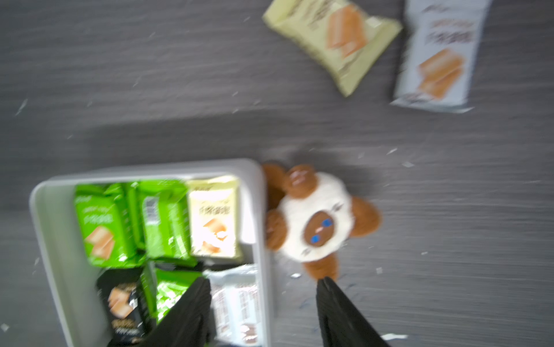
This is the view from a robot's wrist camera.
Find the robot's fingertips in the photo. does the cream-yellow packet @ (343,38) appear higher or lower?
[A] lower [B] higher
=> B
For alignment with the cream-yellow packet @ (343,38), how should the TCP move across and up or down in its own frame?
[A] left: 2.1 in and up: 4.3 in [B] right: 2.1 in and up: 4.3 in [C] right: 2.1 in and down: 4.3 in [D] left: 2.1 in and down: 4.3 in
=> B
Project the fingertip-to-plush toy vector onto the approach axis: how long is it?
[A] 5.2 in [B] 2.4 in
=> B
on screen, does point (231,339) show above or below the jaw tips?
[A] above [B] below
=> B
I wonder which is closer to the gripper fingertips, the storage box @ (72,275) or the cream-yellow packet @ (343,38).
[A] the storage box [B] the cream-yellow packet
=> B
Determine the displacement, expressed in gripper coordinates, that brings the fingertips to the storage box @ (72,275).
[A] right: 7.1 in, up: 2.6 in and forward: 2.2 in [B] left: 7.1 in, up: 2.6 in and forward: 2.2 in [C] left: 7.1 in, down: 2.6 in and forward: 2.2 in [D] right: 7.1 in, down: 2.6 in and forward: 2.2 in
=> C
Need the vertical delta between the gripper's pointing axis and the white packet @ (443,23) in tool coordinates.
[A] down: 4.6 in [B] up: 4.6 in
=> B
